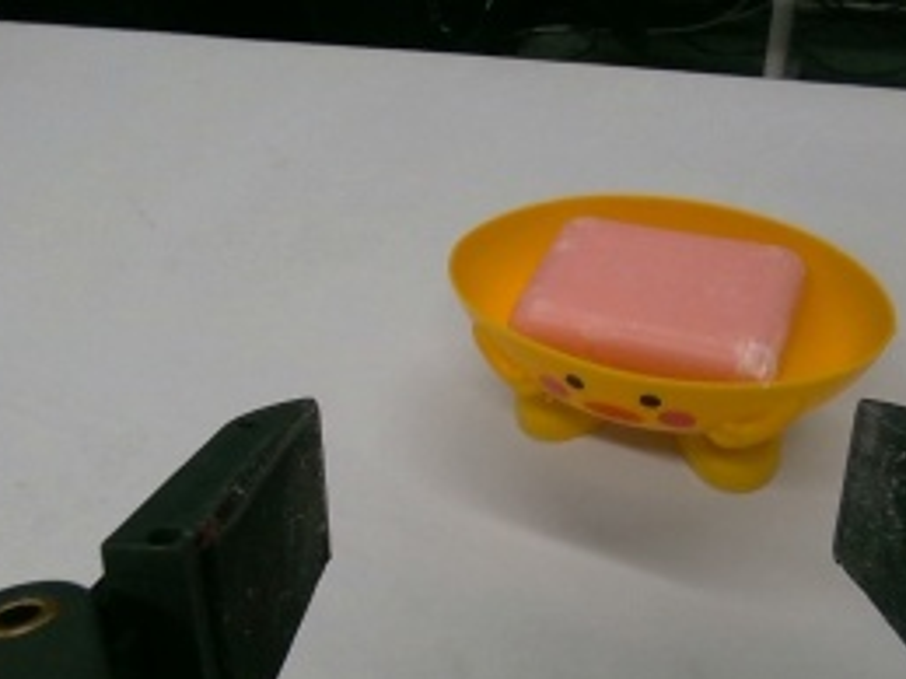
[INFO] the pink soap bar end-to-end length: 7cm
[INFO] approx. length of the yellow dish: 12cm
